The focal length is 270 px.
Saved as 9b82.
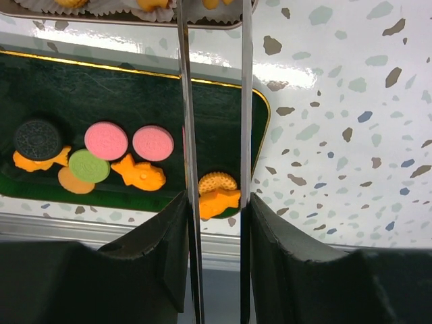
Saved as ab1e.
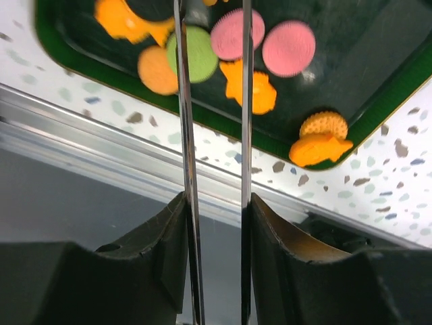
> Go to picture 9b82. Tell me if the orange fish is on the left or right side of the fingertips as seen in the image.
Left
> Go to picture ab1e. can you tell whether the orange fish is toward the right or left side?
Right
